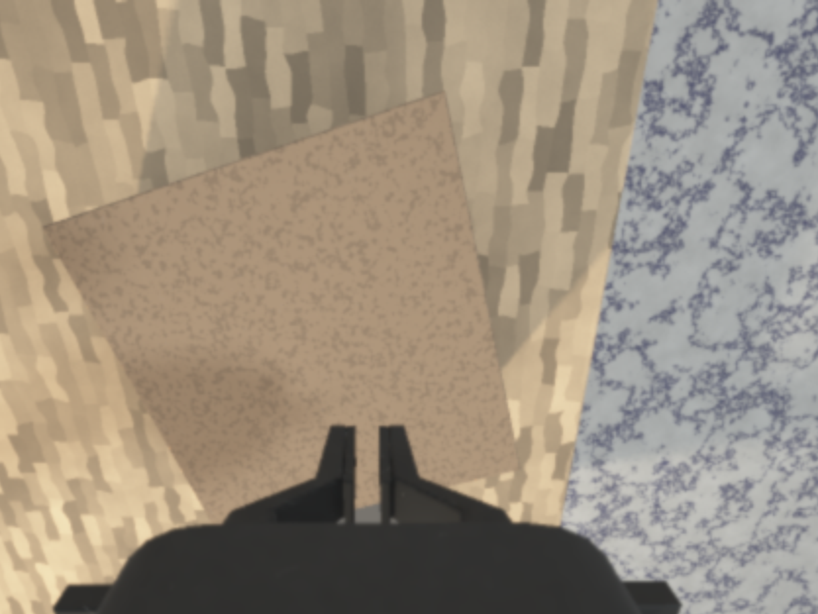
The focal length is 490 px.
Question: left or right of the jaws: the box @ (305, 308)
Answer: Left.

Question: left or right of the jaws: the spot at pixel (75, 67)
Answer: Left.

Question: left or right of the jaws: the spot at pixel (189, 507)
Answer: Left.

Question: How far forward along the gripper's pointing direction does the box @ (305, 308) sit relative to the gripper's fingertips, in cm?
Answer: 8.3 cm.

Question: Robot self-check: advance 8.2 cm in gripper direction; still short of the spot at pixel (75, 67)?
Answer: Yes.

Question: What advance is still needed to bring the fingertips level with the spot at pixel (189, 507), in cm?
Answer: 17.1 cm.

